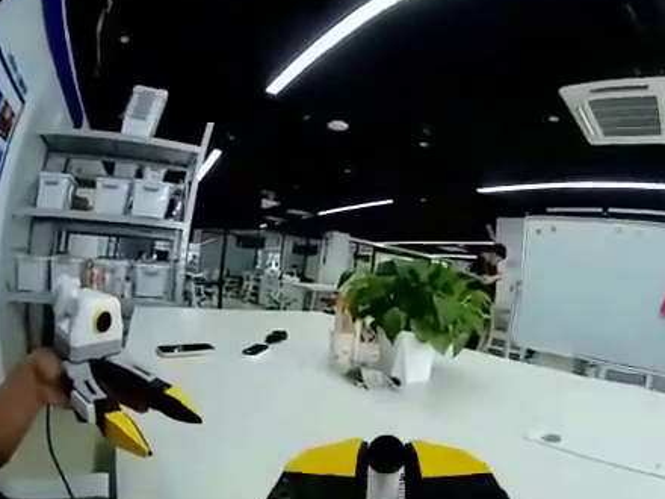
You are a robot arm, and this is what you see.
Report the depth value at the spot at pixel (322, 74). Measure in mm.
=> 2647 millimetres.
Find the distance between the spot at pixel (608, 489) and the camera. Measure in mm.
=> 200 millimetres.
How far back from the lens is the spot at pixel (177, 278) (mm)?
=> 2065 millimetres.
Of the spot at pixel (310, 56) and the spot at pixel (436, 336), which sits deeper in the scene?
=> The spot at pixel (310, 56).
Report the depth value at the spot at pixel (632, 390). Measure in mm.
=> 565 millimetres.
